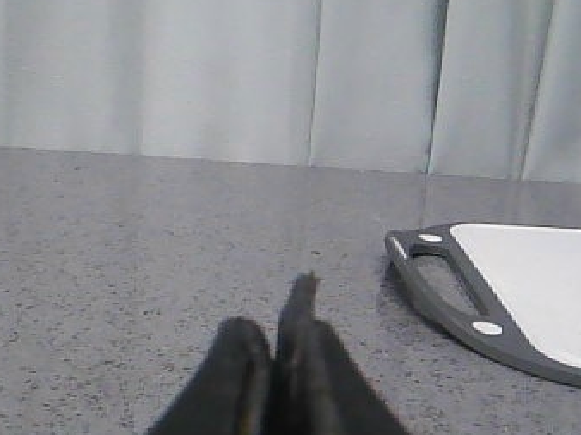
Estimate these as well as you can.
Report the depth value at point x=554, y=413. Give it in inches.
~14.6 in.
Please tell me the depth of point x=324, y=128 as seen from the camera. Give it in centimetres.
~80.2 cm.
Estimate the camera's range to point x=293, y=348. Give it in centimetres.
~11.3 cm.
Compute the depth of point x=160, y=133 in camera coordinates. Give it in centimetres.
~79.4 cm.
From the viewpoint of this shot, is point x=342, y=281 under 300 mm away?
No.
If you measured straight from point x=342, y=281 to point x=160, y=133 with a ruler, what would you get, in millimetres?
~345 mm.
